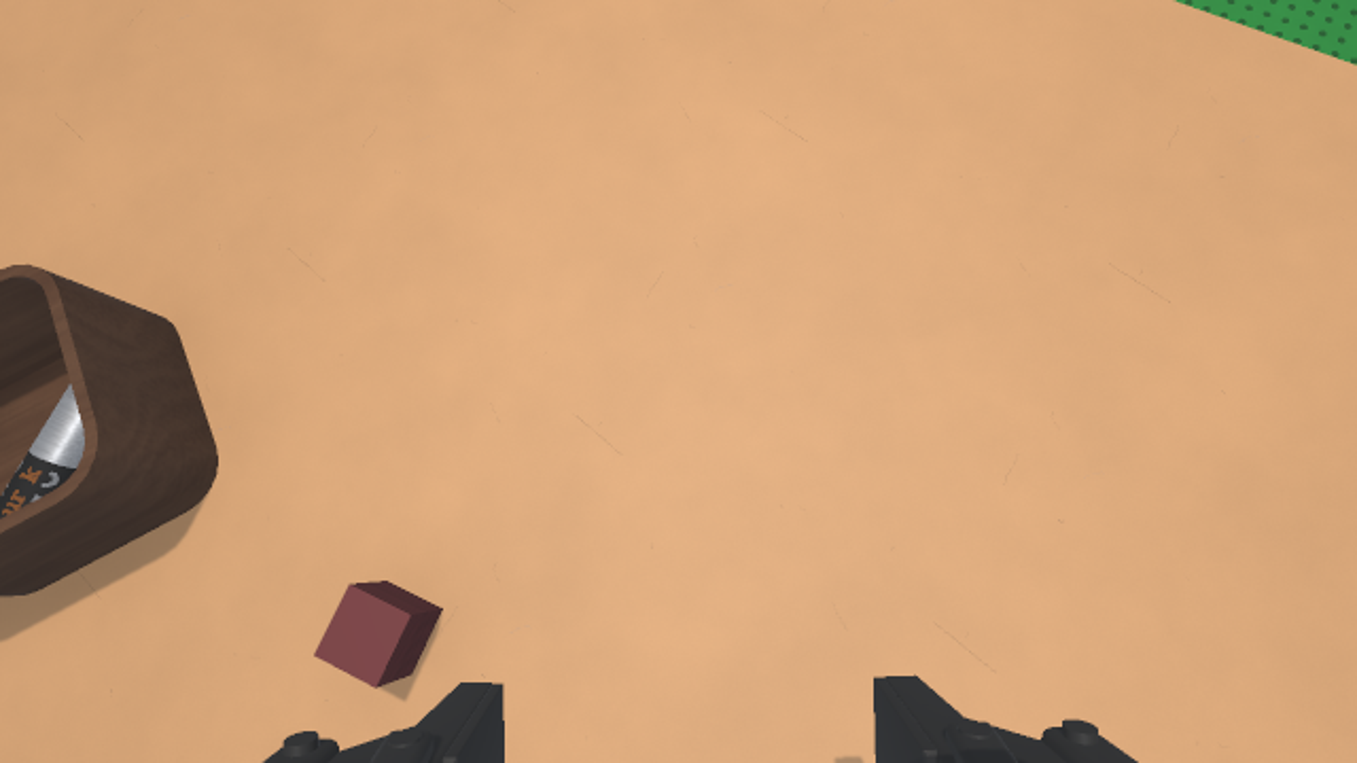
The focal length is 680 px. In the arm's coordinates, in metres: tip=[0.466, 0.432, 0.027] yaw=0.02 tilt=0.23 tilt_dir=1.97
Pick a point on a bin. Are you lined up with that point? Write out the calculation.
Bin: at (121, 412)
Spot straight below the gripper: (718, 642)
Error right in the picture ≈ -0.210 m
Error up in the picture ≈ 0.085 m
Picture right, in the arm's axes = (cos(yaw), sin(yaw)) = (cos(0.02), sin(0.02)) = (1.000, 0.020)
Picture up, in the arm's axes = (-sin(yaw), cos(yaw)) = (-0.020, 1.000)
Move = error right · picture right + error up · picture up = -0.210 · (1.000, 0.020) + 0.085 · (-0.020, 1.000) = (-0.212, 0.081) m
Goal = tip + move = (0.466, 0.432) + (-0.212, 0.081) = (0.254, 0.513) m
Length of the move = √((-0.212)² + 0.081²) = 0.227 m
Lined up (within 0.02 m)? 0.227 ≥ 0.02, so no
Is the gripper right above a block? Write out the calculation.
Block: at (378, 632)
Spot straight below the gripper: (718, 642)
Error right in the picture ≈ -0.116 m
Error up in the picture ≈ 0.007 m
Picture right, in the arm's axes = (cos(yaw), sin(yaw)) = (cos(0.02), sin(0.02)) = (1.000, 0.020)
Picture up, in the arm's axes = (-sin(yaw), cos(yaw)) = (-0.020, 1.000)
Move = error right · picture right + error up · picture up = -0.116 · (1.000, 0.020) + 0.007 · (-0.020, 1.000) = (-0.116, 0.005) m
Goal = tip + move = (0.466, 0.432) + (-0.116, 0.005) = (0.350, 0.437) m
Length of the move = √((-0.116)² + 0.005²) = 0.116 m
Lined up (within 0.02 m)? 0.116 ≥ 0.02, so no
